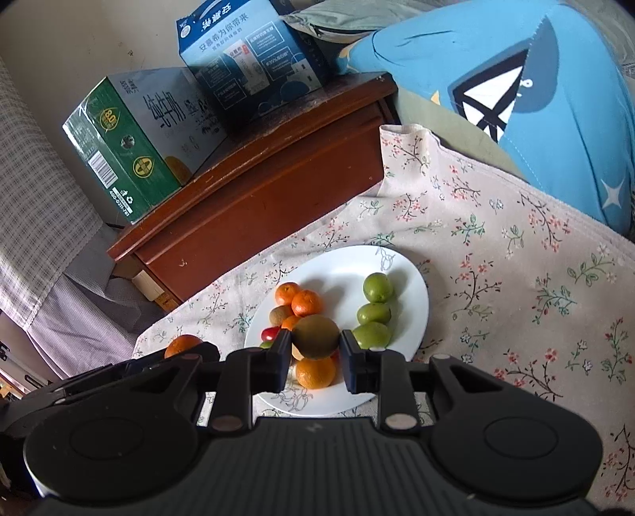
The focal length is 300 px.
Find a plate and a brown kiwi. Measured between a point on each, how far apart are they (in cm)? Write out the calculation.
Plate: at (413, 278), depth ≈ 27.9 cm
Brown kiwi: at (316, 336), depth ≈ 13.6 cm
Gap across the image ≈ 9.9 cm
Depth gap = 27.9 - 13.6 = 14.3 cm
Straight-line distance = √(gap across the image² + depth gap²) = √(9.9² + 14.3²) = 17.4 cm
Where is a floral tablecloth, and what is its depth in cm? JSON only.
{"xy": [516, 278], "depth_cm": 22.9}
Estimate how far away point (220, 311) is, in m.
0.426
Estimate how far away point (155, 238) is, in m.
0.409
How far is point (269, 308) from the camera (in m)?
0.357
